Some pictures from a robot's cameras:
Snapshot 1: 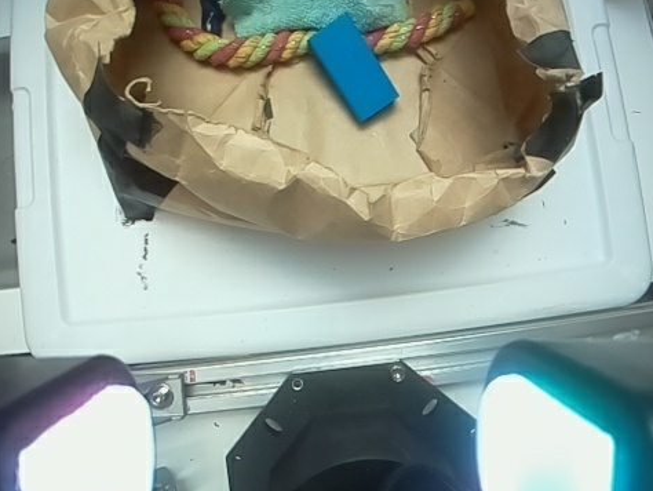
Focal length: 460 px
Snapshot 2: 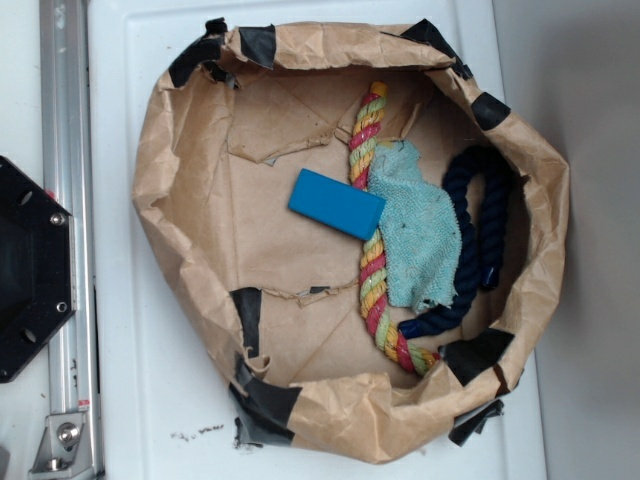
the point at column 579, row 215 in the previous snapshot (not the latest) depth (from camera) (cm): 30
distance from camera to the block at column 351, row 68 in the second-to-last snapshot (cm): 28
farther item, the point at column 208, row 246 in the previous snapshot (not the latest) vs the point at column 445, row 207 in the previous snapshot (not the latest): point at column 208, row 246 in the previous snapshot (not the latest)
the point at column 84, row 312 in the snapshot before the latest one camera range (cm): 30
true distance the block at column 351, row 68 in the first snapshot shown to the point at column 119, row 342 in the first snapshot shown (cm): 23
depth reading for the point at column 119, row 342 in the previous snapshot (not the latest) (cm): 30
